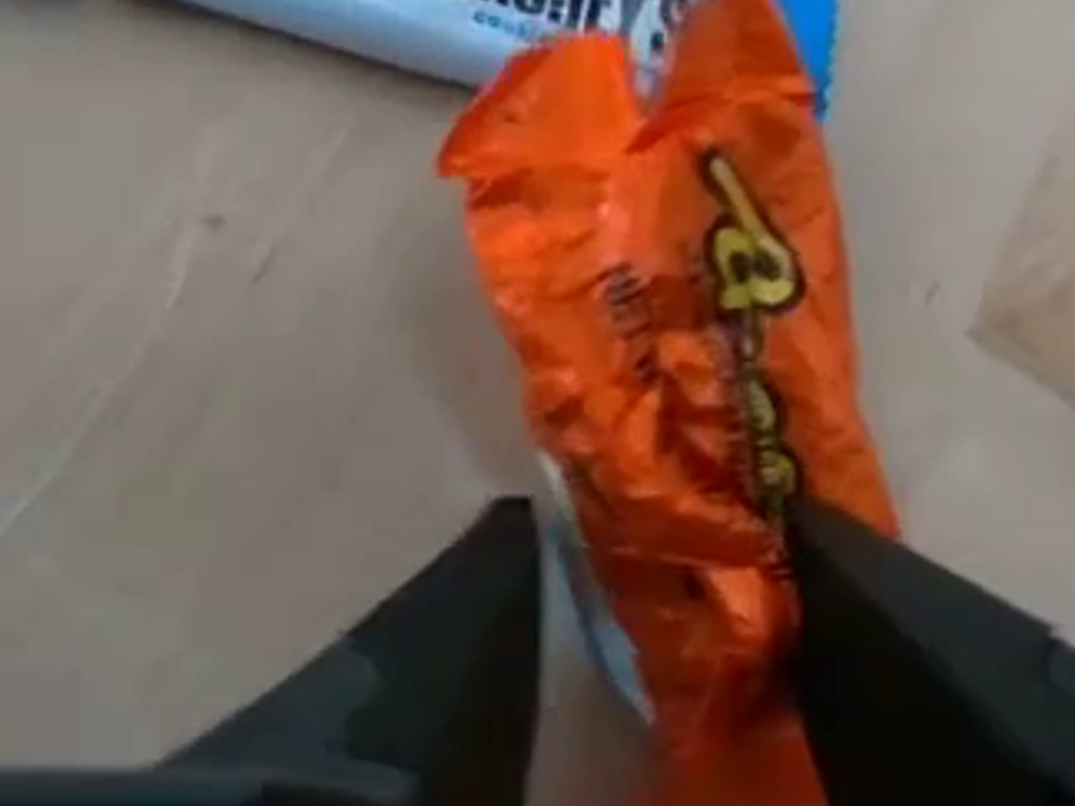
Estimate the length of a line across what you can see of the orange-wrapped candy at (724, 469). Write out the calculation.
True size ≈ 7.5 cm
Endpoints: (597, 36), (823, 803)
Apparent size = √((823 - 597)² + (803 - 36)²) = 800 px
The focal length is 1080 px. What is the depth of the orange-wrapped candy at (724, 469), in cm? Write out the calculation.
Distance from the camera = focal length · true size / apparent size = 1080 · 7.5 / 800 = 10.1 cm
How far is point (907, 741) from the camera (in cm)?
7.6
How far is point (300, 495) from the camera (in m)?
0.109
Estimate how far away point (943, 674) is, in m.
0.070
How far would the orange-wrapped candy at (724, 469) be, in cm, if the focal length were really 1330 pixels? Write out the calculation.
Distance from the camera = focal length · true size / apparent size = 1330 · 7.5 / 800 = 12.5 cm
